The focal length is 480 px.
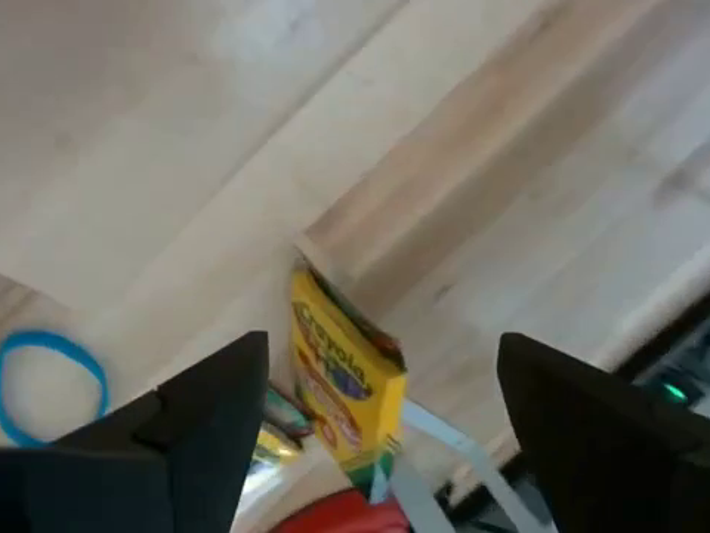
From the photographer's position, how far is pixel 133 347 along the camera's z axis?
204 millimetres

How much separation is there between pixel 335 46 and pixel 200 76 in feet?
0.161

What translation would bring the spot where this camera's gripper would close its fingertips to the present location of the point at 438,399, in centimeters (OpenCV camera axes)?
(5.4, 7.8, 24.5)

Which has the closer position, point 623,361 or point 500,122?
point 500,122

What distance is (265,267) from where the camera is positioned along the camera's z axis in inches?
8.40

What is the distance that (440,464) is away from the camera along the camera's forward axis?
0.422 meters

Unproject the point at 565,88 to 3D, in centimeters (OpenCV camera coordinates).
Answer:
(10.2, -8.7, 23.7)

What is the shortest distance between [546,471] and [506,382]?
20 millimetres

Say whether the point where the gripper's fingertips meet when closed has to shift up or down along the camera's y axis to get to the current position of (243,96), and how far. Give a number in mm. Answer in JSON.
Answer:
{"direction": "up", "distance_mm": 78}

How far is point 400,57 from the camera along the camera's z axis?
18.6 cm

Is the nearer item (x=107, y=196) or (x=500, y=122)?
(x=107, y=196)

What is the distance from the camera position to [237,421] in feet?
0.276

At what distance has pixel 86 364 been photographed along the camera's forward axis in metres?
0.198

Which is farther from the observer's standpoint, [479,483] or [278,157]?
[479,483]

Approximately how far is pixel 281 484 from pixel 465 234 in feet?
0.675

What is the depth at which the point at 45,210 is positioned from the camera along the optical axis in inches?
6.18

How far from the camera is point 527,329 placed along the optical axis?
0.356 meters

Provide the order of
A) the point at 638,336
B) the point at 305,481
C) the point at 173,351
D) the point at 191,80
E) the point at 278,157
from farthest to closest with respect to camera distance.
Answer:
the point at 638,336 > the point at 305,481 > the point at 173,351 > the point at 278,157 > the point at 191,80

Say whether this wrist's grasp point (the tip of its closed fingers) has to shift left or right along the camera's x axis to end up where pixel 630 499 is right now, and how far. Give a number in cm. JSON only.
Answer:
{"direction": "right", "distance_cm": 3.0}

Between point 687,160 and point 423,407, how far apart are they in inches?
9.62

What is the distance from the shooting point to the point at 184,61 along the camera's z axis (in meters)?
0.152

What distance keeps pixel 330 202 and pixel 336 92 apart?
0.047 m

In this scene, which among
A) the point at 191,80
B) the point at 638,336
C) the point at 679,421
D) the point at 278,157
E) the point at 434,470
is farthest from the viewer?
the point at 638,336

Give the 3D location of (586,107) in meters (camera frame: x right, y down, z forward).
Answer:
(0.119, -0.082, 0.251)

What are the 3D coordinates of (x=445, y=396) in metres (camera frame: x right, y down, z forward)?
(0.067, 0.095, 0.356)

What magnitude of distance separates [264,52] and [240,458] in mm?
131

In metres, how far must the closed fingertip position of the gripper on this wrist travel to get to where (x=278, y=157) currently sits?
0.105
